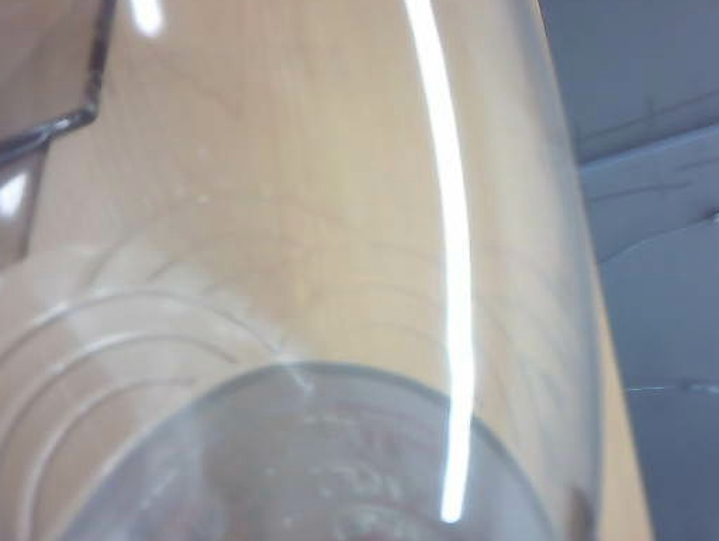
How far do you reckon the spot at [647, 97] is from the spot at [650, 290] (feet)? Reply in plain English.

The spot at [650, 290] lies at a distance from the spot at [647, 97] of about 1.6 feet.

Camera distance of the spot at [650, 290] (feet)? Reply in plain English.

The spot at [650, 290] has a depth from the camera of 5.2 feet.

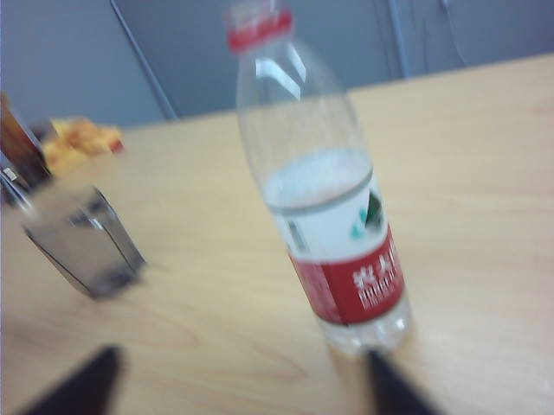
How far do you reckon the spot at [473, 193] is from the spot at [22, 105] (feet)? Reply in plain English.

The spot at [22, 105] lies at a distance from the spot at [473, 193] of about 7.6 feet.

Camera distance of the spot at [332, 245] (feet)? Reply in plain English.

The spot at [332, 245] has a depth from the camera of 0.7 feet.

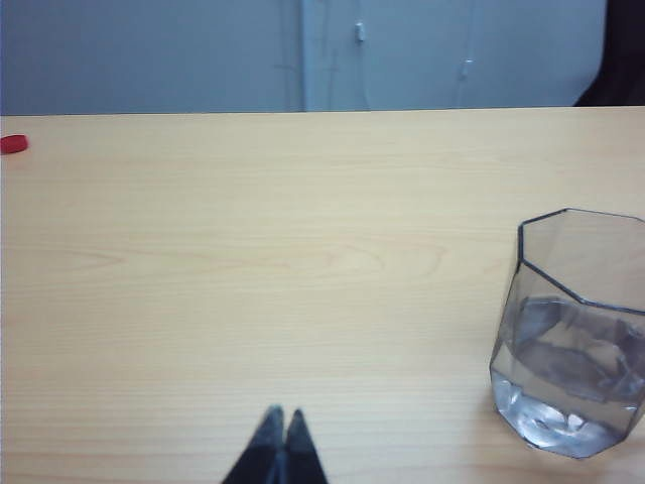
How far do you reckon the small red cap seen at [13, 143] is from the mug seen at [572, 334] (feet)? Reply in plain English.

The mug seen at [572, 334] lies at a distance from the small red cap seen at [13, 143] of about 2.1 feet.

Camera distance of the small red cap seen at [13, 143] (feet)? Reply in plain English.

The small red cap seen at [13, 143] has a depth from the camera of 1.8 feet.

